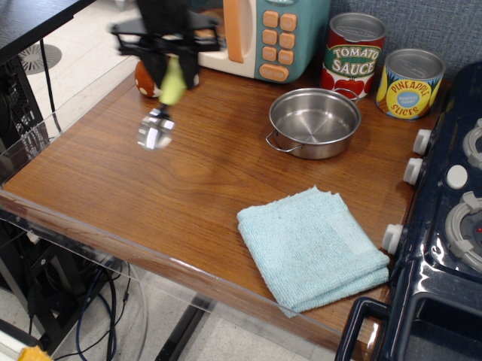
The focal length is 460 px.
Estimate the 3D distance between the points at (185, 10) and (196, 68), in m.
0.052
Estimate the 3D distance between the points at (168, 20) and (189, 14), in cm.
2.9
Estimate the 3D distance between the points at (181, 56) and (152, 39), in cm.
3.6
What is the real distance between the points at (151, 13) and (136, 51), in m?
0.052
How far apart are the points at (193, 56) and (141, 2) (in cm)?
6.2
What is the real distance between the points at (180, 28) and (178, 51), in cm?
2.7
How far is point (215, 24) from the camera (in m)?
0.394
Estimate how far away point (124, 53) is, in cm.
43.2
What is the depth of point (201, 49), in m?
0.415
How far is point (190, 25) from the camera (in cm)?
39.9
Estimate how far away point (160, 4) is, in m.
0.378
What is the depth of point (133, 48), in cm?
42.6
